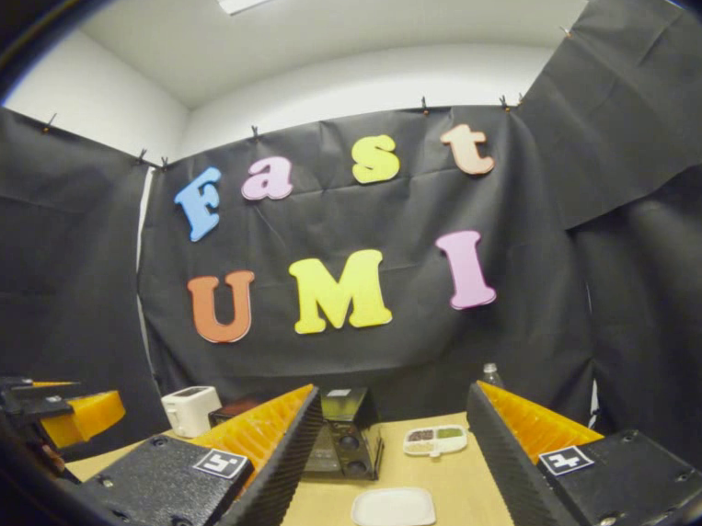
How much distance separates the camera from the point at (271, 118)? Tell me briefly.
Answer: Approximately 160.3 cm.
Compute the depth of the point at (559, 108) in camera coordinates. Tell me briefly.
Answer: About 77.7 cm.
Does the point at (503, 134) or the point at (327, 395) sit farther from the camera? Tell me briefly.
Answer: It would be the point at (503, 134).
